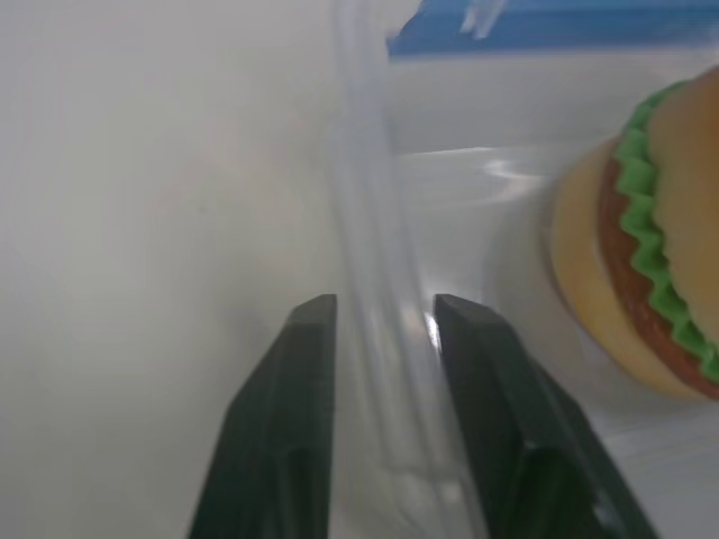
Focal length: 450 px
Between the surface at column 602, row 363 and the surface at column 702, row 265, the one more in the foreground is the surface at column 702, row 265.
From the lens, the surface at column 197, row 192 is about 15.4 cm away.
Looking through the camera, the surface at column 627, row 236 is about 12.3 cm away.
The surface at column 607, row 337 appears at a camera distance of 12.7 cm.
